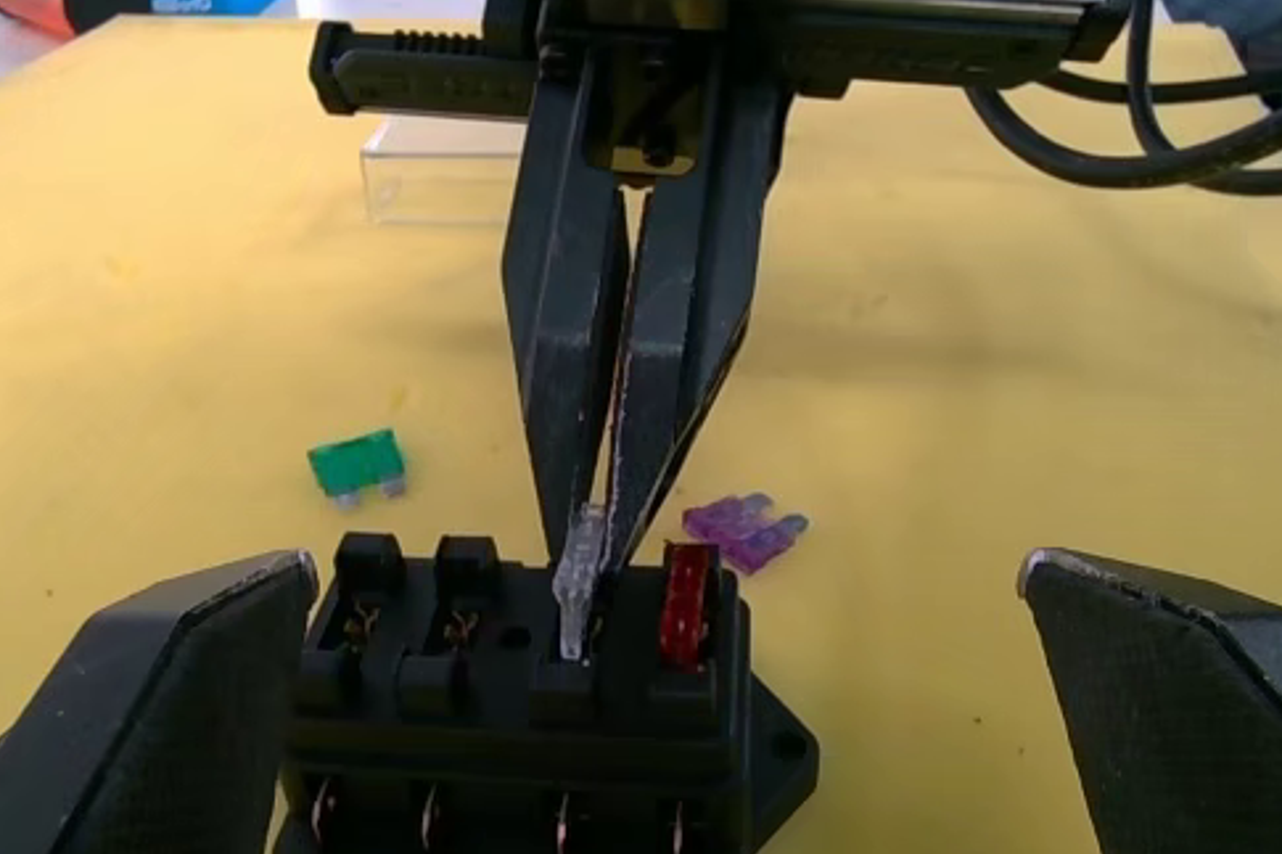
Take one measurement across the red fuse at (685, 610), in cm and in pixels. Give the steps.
Physical span ≈ 1.7 cm
Endpoints: (680, 670), (691, 546)
Apparent span = √((691 - 680)² + (670 - 546)²) = 124 px
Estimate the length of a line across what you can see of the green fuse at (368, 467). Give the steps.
Physical span ≈ 1.7 cm
Endpoints: (317, 481), (399, 460)
Apparent span = √((399 - 317)² + (481 - 460)²) = 85 px
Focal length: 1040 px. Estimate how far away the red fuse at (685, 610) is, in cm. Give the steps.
Distance = focal length × physical span / apparent span = 1040 × 1.7 / 124 = 14.3 cm
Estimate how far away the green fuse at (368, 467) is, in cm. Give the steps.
Distance = focal length × physical span / apparent span = 1040 × 1.7 / 85 = 20.8 cm
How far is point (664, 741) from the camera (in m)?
0.13
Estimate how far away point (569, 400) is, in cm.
13.6
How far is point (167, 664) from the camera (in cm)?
7.1
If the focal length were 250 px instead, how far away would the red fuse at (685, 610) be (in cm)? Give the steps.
Distance = focal length × physical span / apparent span = 250 × 1.7 / 124 = 3.4 cm
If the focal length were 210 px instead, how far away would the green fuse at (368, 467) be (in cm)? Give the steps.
Distance = focal length × physical span / apparent span = 210 × 1.7 / 85 = 4.2 cm
